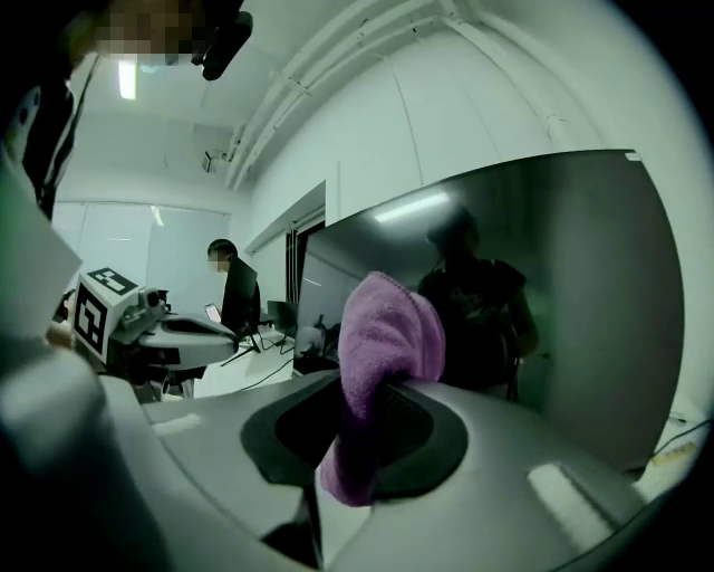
The scene depth at the spot at column 296, row 213 is 1397 millimetres.
As far as I can tell, the cloth at column 380, row 358 is 88 millimetres from the camera.
In the real scene, the spot at column 244, row 164 and the cloth at column 380, row 358 are separated by 2798 millimetres, point to point.
The spot at column 420, row 161 and the spot at column 461, row 155 are 172 millimetres apart.
